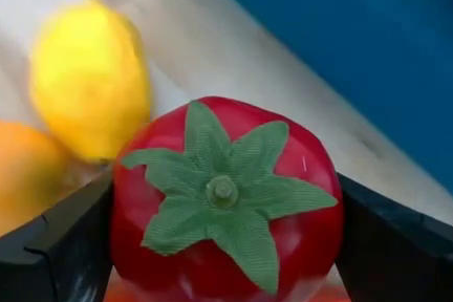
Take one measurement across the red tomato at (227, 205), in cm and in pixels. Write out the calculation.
Real size ≈ 5.7 cm
Edges: (114, 200), (342, 212)
Apparent size = √((342 − 114)² + (212 − 200)²) = 228 px
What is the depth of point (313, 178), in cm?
8.4
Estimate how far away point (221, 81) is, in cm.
17.3
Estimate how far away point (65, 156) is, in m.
0.140
